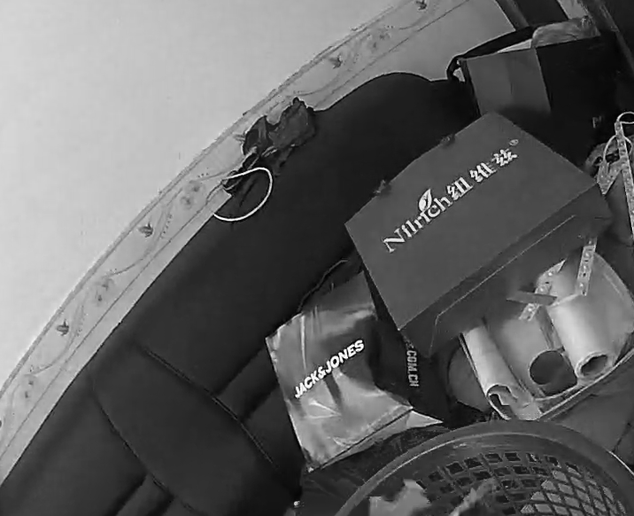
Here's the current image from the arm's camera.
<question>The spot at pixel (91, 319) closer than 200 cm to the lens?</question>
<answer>yes</answer>
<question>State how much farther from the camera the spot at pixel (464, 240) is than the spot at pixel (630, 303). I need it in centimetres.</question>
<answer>14.1 cm</answer>
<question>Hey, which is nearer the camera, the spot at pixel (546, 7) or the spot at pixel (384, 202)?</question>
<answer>the spot at pixel (384, 202)</answer>
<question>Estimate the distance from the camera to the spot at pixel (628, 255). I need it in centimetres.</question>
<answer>70.1 cm</answer>
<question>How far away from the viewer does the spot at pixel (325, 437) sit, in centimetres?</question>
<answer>86.1 cm</answer>
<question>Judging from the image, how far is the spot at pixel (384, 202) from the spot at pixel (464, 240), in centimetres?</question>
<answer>22.1 cm</answer>
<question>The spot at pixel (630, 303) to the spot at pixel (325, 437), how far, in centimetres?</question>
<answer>52.2 cm</answer>
